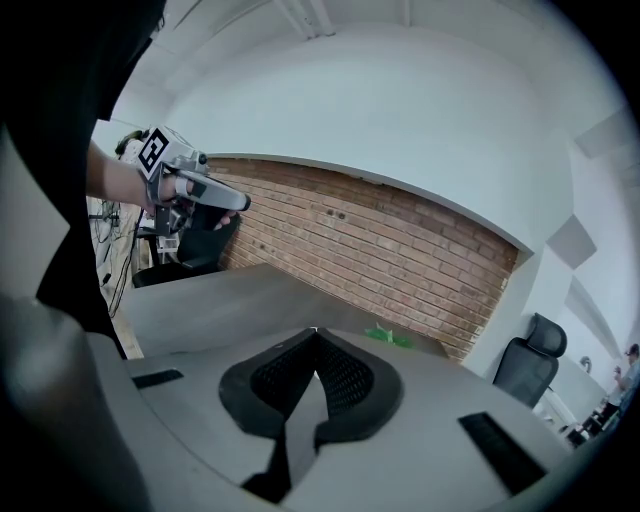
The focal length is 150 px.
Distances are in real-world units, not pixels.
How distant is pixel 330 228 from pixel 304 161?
0.40 m

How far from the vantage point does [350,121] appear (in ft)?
1.97

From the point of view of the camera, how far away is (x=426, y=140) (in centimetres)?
50.5

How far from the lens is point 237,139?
84.9cm

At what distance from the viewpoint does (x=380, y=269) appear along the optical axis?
766mm

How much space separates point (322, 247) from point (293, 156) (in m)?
0.53

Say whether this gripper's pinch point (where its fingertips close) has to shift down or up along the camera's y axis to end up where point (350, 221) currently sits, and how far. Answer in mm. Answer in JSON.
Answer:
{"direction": "up", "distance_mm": 241}

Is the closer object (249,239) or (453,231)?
(453,231)

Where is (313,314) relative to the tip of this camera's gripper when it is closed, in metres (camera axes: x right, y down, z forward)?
(-0.020, 0.193, 0.509)

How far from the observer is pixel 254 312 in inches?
19.71

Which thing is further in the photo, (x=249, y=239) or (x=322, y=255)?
(x=249, y=239)

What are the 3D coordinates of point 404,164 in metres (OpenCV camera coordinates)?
(0.373, -0.405, 0.557)

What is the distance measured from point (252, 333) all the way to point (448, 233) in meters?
0.95

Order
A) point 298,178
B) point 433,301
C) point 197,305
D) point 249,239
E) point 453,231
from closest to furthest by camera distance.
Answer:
point 197,305 < point 453,231 < point 433,301 < point 298,178 < point 249,239

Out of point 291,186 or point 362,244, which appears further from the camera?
point 291,186

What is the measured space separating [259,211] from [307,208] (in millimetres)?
369

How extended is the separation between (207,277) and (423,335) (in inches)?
44.90

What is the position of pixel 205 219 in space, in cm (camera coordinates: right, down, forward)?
(-19.7, -6.3, 22.1)

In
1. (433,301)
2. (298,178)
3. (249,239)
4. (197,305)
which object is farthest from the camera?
(249,239)

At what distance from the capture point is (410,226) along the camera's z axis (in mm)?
696

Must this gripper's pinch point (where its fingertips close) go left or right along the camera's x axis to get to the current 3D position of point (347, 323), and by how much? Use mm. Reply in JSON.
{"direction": "right", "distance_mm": 129}

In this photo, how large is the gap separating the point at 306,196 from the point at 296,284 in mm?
520

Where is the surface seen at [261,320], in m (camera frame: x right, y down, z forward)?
(-0.199, 0.220, 0.476)

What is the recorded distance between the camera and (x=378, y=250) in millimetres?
762

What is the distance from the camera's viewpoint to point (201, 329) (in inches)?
13.24

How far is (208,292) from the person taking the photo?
1.617 feet

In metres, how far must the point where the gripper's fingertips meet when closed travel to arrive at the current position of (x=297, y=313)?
0.52
